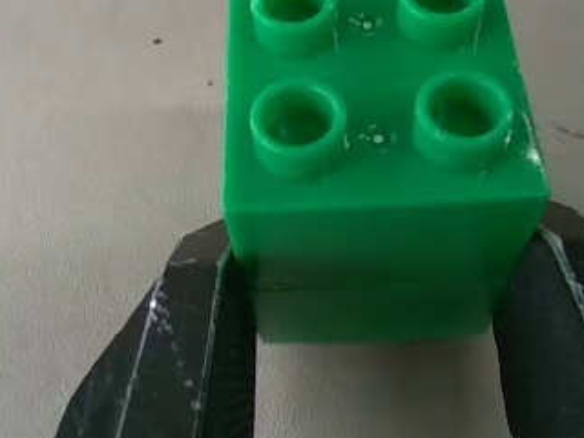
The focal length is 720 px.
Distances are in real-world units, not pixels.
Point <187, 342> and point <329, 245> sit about 2.0 cm from each other.
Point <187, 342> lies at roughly 7.0 cm from the camera.
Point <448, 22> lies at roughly 8.0 cm from the camera.
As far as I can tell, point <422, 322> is 9.7 cm from the camera.
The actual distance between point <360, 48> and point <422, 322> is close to 3.7 cm.
